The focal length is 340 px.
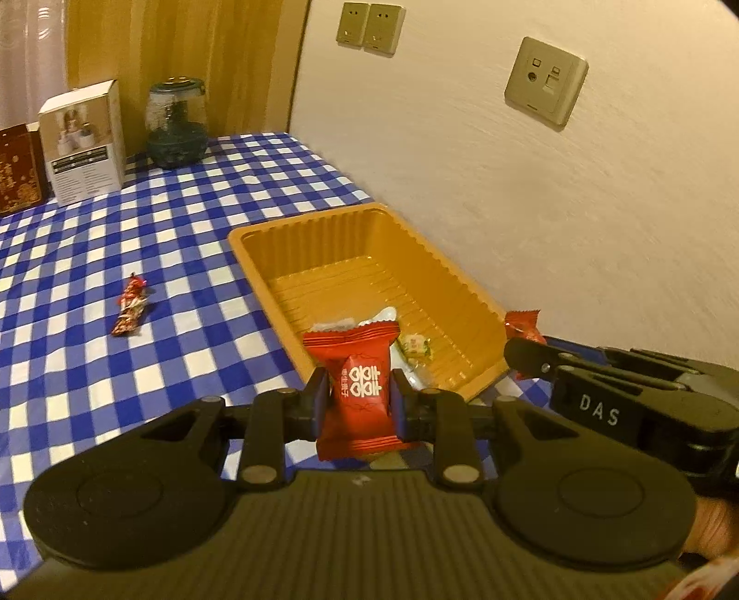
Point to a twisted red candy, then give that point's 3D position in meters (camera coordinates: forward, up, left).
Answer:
(131, 304), at (0.311, -0.013, 0.243)

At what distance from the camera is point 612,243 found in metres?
0.295

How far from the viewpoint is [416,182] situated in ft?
1.668

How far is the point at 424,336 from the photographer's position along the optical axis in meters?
0.388

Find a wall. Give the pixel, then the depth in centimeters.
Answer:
[554, 208], 34.4 centimeters

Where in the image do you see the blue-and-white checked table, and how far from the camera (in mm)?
(114, 222), 429 mm

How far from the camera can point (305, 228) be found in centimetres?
40.0

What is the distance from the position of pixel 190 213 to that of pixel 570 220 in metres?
0.519

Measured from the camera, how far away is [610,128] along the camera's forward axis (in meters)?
0.256

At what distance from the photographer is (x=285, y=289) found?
1.307 ft

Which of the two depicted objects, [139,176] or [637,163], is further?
[139,176]

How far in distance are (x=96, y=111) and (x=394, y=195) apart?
52.6cm

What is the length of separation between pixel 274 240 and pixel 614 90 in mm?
415

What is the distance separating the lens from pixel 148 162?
0.571 metres

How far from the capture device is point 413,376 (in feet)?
1.022

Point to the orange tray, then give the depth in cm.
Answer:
(323, 240), 42.2 cm

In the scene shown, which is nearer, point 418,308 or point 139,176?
point 418,308

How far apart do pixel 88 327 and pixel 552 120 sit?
0.564 meters

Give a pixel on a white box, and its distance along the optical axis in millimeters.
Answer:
(85, 138), 387 millimeters

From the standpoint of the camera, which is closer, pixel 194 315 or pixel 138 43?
pixel 194 315

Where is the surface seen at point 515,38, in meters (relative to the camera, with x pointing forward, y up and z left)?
(0.296, 0.302, -0.185)

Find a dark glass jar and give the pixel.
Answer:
(178, 123)

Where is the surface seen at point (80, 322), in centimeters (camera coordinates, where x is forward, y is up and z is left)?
(29.8, -3.5, 31.9)
